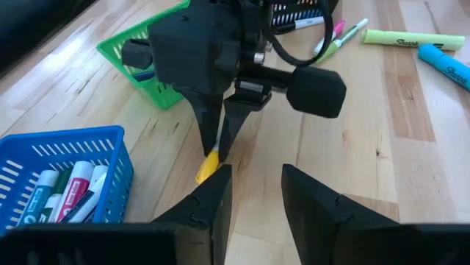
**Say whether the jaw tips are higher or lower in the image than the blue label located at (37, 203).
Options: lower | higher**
higher

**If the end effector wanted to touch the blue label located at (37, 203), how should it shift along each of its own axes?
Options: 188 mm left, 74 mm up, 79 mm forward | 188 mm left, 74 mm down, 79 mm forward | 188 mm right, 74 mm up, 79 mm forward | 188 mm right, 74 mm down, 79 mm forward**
188 mm left, 74 mm down, 79 mm forward

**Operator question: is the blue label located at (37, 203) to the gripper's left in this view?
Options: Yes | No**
Yes

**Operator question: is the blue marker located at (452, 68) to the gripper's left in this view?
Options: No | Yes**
No

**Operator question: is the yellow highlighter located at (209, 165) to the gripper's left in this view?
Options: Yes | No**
Yes

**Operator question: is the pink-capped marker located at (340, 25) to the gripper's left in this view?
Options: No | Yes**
No

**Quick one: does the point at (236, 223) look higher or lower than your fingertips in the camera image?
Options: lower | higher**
lower

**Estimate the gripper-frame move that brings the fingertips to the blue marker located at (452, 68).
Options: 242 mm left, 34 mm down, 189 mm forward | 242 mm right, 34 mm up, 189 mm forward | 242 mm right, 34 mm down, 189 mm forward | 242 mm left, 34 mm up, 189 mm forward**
242 mm right, 34 mm up, 189 mm forward

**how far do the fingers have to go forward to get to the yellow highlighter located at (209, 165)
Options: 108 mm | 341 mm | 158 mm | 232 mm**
108 mm

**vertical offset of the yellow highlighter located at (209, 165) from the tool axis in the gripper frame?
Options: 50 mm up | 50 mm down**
50 mm down

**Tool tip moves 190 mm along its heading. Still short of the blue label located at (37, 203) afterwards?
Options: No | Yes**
No

